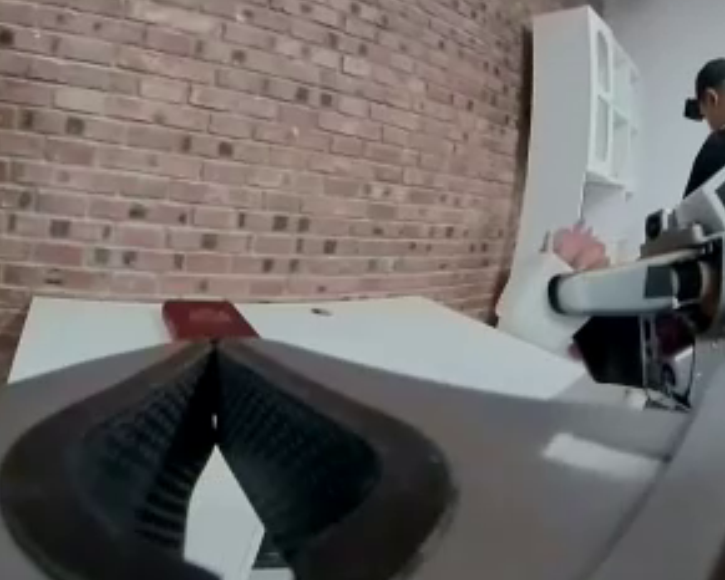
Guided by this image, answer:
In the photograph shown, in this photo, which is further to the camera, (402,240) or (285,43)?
(402,240)

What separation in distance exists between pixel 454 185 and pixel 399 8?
26.15 inches

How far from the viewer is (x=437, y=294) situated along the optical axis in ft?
5.07

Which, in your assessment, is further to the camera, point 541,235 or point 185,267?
point 541,235

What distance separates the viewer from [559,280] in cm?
24.7

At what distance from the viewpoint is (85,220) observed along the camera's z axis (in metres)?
0.67

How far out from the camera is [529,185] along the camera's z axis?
5.441 feet

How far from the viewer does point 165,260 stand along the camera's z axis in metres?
0.82

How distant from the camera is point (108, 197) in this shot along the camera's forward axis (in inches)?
26.74

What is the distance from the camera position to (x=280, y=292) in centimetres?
106.8

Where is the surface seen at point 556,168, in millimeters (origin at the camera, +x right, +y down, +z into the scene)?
(835, -450, 1564)

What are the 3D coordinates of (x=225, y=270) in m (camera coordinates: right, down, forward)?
(-0.342, -0.040, 0.933)

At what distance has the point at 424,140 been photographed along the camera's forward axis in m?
1.26

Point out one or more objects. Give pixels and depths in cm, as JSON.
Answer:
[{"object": "brick wall", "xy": [178, 75], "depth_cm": 67.7}]

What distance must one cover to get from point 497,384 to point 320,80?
0.86 m

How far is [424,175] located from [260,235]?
64.2 cm

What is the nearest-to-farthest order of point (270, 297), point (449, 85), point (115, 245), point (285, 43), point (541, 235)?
point (115, 245) < point (285, 43) < point (270, 297) < point (449, 85) < point (541, 235)

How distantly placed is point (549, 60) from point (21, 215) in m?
2.01
